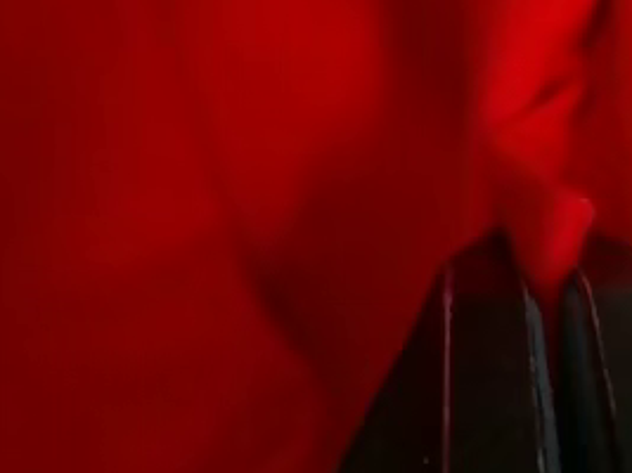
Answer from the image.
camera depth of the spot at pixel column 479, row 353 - 0.068 m.
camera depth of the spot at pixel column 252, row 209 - 0.102 m.
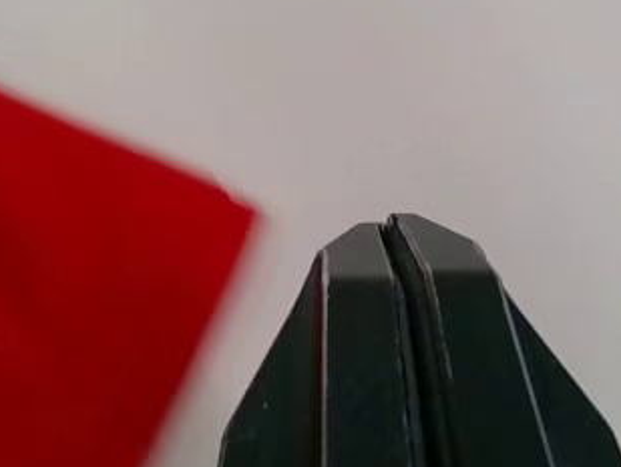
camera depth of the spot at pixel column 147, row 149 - 0.159 m.
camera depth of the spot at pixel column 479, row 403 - 0.062 m.
